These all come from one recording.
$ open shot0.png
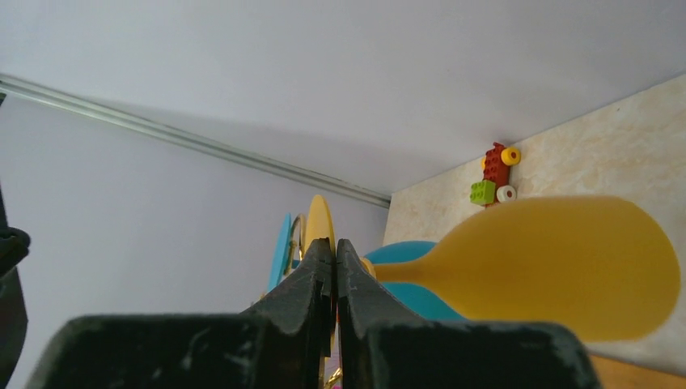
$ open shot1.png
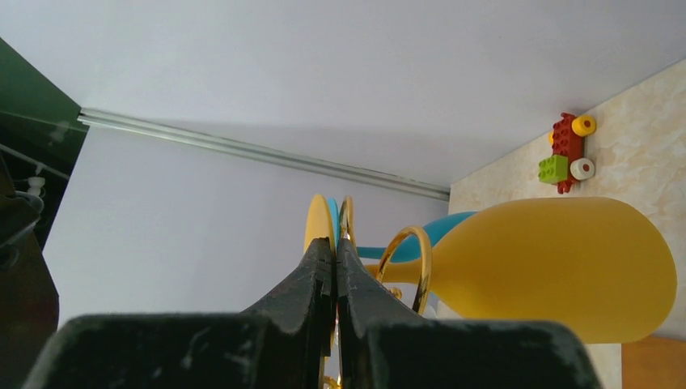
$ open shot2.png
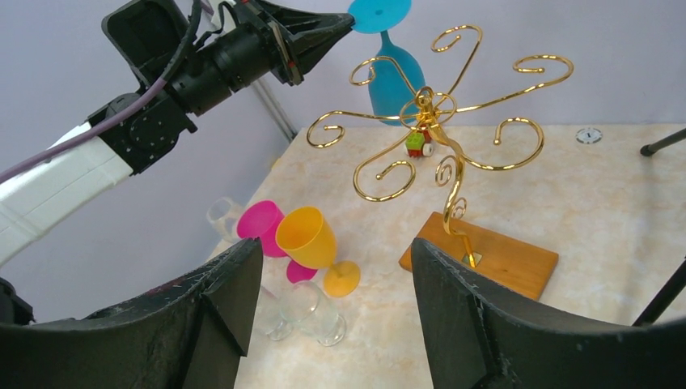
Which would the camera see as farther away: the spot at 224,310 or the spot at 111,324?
spot at 224,310
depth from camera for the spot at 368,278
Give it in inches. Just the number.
24.8
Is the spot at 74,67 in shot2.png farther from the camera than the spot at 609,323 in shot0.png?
yep
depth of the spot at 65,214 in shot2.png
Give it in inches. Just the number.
13.1
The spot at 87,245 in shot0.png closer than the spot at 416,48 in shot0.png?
nope
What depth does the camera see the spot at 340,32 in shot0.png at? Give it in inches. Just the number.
16.6
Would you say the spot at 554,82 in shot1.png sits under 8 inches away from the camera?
nope
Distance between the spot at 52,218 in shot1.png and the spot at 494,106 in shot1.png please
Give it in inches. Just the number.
108.5
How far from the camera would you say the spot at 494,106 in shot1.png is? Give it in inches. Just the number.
21.1
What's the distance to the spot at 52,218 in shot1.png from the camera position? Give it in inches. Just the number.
88.8
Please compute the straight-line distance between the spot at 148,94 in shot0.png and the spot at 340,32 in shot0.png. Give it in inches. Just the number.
18.3
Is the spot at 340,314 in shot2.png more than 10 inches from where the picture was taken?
yep
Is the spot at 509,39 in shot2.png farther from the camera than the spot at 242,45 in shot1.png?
yep
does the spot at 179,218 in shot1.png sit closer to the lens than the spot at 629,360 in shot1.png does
nope
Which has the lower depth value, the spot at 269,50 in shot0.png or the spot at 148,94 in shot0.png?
spot at 269,50 in shot0.png
